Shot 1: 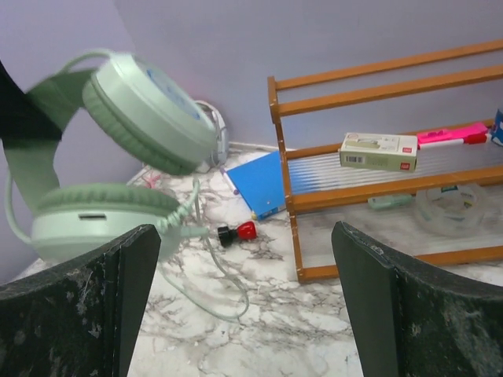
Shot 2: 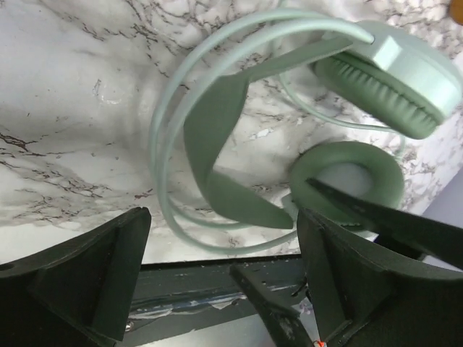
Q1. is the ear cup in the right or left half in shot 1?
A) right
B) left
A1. B)

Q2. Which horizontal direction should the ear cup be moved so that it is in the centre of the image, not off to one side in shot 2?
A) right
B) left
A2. B)

